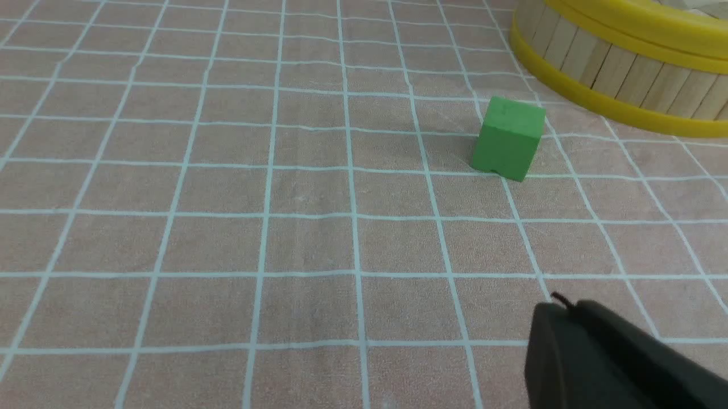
Input: Report the depth value at the round steamer basket at x=614, y=73. Give it in cm. Answer in JSON.
Output: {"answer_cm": 36.1}
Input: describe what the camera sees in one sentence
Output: A green block sits on a checked cloth next to a round, yellow-rimmed basket-like container, with a dark gripper part at the lower right.
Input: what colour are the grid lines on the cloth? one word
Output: Blue
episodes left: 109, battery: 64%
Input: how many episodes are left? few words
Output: 109 episodes left
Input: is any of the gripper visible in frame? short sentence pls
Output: Yes, a dark part of it shows at the lower right.
